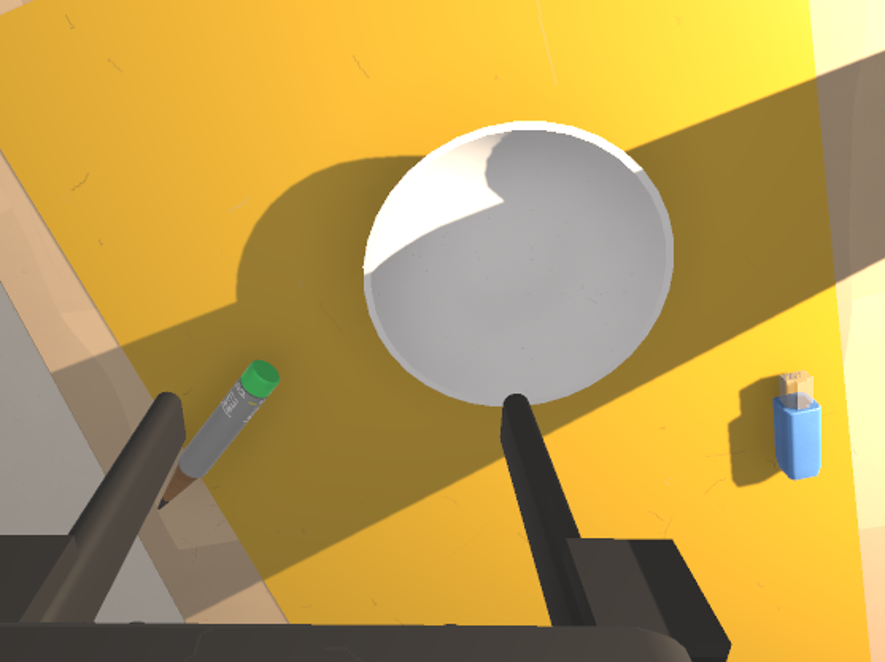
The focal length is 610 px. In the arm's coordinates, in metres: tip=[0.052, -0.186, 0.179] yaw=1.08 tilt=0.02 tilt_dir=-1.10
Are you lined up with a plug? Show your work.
Plug: at (798, 426)
Spot straight below the gripper: (366, 249)
Gap right in the image ≈ 0.201 m
Gap up in the image ≈ -0.091 m
Image right, in the arm's axes = (cos(yaw), sin(yaw)) = (cos(1.08), sin(1.08)) = (0.471, 0.882)
Image up, in the arm's axes = (-sin(yaw), cos(yaw)) = (-0.882, 0.471)
Move = gap right × image right + gap up × image up = 0.201 × (0.471, 0.882) + (-0.091) × (-0.882, 0.471) = (0.175, 0.134) m
Target = tip + move = (0.052, -0.186) + (0.175, 0.134) = (0.227, -0.052) m
Distance to move = √(0.175² + 0.134²) = 0.220 m
Lined up (within 0.02 m)? 0.220 ≥ 0.02, so no
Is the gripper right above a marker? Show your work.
Marker: at (223, 426)
Spot straight below the gripper: (366, 249)
Gap right in the image ≈ -0.070 m
Gap up in the image ≈ -0.094 m
Image right, in the arm's axes = (cos(yaw), sin(yaw)) = (cos(1.08), sin(1.08)) = (0.471, 0.882)
Image up, in the arm's axes = (-sin(yaw), cos(yaw)) = (-0.882, 0.471)
Move = gap right × image right + gap up × image up = -0.070 × (0.471, 0.882) + (-0.094) × (-0.882, 0.471) = (0.050, -0.106) m
Target = tip + move = (0.052, -0.186) + (0.050, -0.106) = (0.102, -0.292) m
Distance to move = √(0.050² + (-0.106)²) = 0.117 m
Lined up (within 0.02 m)? 0.117 ≥ 0.02, so no
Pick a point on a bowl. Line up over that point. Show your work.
Bowl: at (518, 264)
Spot straight below the gripper: (366, 249)
Gap right in the image ≈ 0.066 m
Gap up in the image ≈ -0.015 m
Image right, in the arm's axes = (cos(yaw), sin(yaw)) = (cos(1.08), sin(1.08)) = (0.471, 0.882)
Image up, in the arm's axes = (-sin(yaw), cos(yaw)) = (-0.882, 0.471)
Move = gap right × image right + gap up × image up = 0.066 × (0.471, 0.882) + (-0.015) × (-0.882, 0.471) = (0.044, 0.051) m
Target = tip + move = (0.052, -0.186) + (0.044, 0.051) = (0.096, -0.135) m
Distance to move = √(0.044² + 0.051²) = 0.067 m
Lined up to begin with (within 0.02 m)? 0.067 ≥ 0.02, so no
